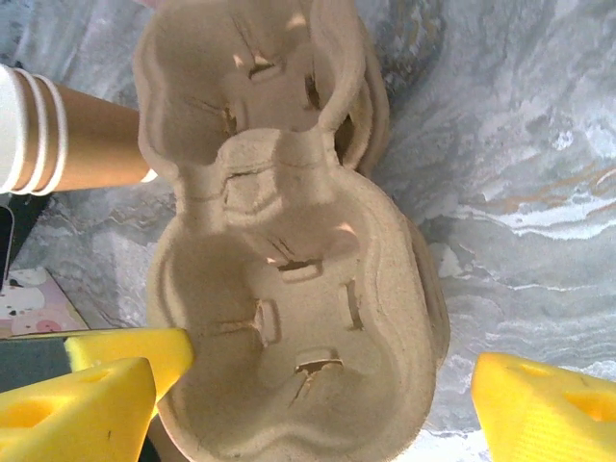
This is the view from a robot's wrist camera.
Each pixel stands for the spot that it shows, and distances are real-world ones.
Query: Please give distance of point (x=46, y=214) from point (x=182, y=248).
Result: 16.8 inches
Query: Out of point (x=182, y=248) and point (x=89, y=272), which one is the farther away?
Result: point (x=89, y=272)
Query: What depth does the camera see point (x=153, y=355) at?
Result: 5.1 inches
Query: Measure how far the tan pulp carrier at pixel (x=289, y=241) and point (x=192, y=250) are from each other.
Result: 1.6 inches
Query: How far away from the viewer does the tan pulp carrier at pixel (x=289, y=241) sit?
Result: 6.2 inches
